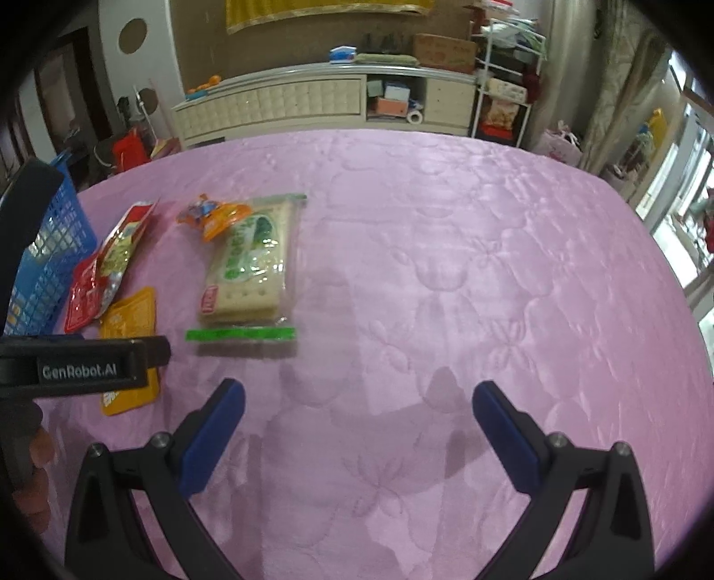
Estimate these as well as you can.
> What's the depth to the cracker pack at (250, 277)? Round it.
About 0.15 meters.
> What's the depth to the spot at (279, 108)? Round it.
About 1.09 meters.
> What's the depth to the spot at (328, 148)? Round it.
About 0.27 meters.
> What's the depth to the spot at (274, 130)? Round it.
About 1.20 meters.
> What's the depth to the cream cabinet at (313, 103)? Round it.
About 1.09 meters.
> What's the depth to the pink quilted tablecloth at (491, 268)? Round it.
About 0.17 meters.
